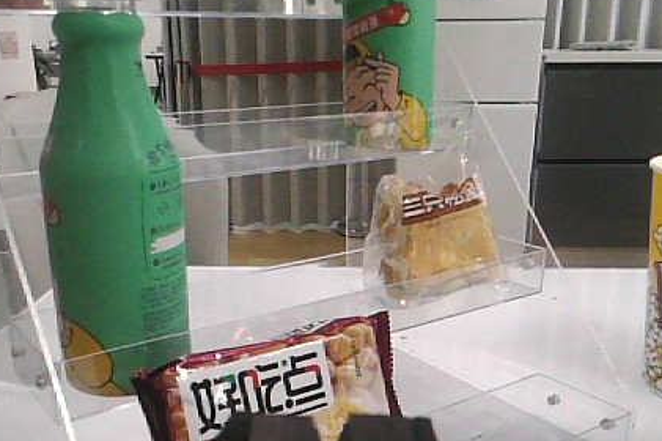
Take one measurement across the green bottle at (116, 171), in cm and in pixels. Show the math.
Physical size ≈ 6.5 cm
Opposite edges: (39, 176), (182, 168)
Size in the image = √((182 - 39)² + (176 - 168)²) = 143 px
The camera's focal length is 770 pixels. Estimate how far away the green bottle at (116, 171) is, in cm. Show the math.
Distance = focal length · physical size / size in the image = 770 · 6.5 / 143 = 35.0 cm
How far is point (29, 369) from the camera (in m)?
0.38
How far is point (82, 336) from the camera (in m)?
0.38
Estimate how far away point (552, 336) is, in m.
0.73
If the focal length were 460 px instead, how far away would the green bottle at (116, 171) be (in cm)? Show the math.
Distance = focal length · physical size / size in the image = 460 · 6.5 / 143 = 20.9 cm
